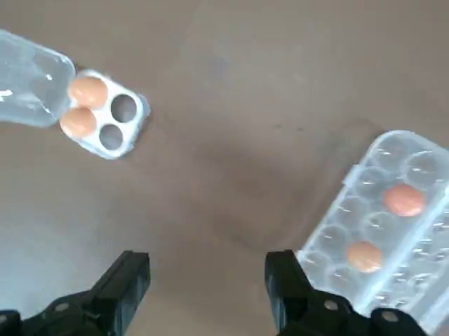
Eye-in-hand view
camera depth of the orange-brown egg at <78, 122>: 36 cm
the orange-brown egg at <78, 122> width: 4 cm
